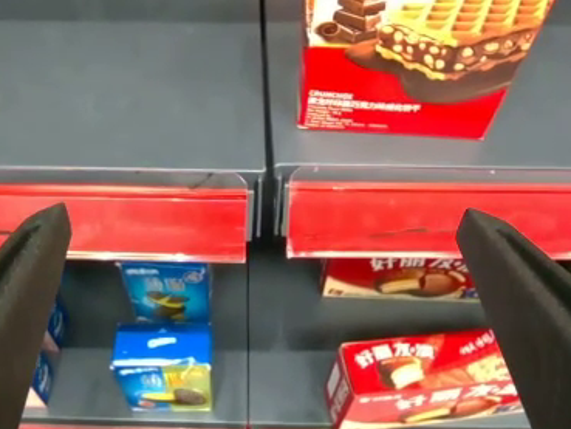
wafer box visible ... yes
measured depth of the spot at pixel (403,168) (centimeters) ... 25.7
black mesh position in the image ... not in frame
